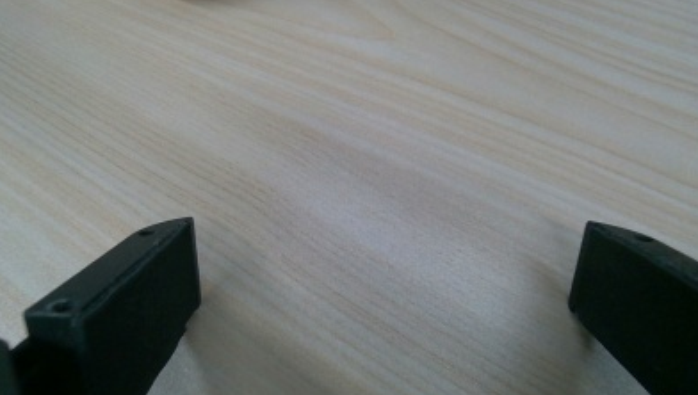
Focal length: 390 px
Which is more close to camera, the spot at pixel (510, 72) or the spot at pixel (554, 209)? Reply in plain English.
In this photo, of the spot at pixel (510, 72) and the spot at pixel (554, 209), the one closer to the camera is the spot at pixel (554, 209).
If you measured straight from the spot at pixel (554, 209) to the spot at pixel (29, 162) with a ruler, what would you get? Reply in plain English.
The 3D distance between the spot at pixel (554, 209) and the spot at pixel (29, 162) comes to 204 mm.
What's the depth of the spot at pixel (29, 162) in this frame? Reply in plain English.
From the lens, the spot at pixel (29, 162) is about 154 mm away.
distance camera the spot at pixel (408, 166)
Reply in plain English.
The image puts the spot at pixel (408, 166) at a depth of 147 mm.
